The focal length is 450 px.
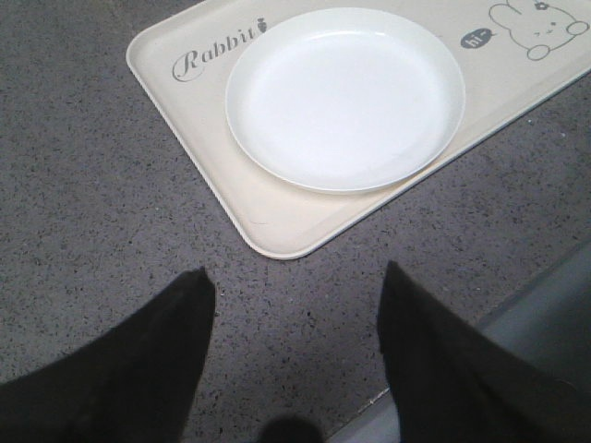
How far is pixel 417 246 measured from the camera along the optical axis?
0.309 m

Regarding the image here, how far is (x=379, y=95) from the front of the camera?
36.8 cm

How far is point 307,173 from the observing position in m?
0.336

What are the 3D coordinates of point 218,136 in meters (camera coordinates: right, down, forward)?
(-0.062, -0.052, 0.363)

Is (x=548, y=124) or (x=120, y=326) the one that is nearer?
(x=120, y=326)

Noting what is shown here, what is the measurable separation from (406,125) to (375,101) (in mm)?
34

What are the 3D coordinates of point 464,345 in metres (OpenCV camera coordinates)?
(0.031, 0.026, 0.083)

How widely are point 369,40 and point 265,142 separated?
0.136m

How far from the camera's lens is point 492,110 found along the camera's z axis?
35.5 cm

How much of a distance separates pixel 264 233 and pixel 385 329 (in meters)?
0.207

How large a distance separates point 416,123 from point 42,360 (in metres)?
0.308

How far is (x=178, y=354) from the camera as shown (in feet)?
0.322

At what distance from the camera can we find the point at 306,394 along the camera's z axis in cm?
26.9

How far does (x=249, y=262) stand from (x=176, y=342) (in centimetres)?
21.5

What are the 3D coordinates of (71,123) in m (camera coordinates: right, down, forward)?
(-0.189, -0.066, 0.385)

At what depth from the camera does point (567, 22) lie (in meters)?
0.393

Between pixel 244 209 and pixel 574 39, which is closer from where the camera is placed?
pixel 244 209

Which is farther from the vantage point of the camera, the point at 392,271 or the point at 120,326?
the point at 392,271

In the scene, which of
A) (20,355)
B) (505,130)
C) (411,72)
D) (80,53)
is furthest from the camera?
(80,53)

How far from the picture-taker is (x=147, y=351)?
8.3cm

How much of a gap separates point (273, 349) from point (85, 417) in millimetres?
229

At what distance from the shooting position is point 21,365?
290 millimetres

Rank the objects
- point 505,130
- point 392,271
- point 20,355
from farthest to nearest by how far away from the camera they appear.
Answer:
point 505,130, point 20,355, point 392,271
